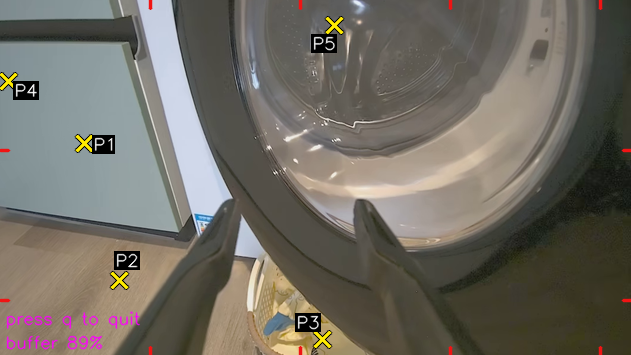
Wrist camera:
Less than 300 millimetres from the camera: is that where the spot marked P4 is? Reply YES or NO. NO
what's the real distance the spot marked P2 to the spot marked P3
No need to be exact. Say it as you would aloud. four hundred sixty-nine millimetres
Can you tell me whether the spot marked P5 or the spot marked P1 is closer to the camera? the spot marked P5
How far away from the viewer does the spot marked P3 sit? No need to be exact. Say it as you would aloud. four hundred thirty-six millimetres
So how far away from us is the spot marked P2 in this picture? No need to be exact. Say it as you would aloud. six hundred seven millimetres
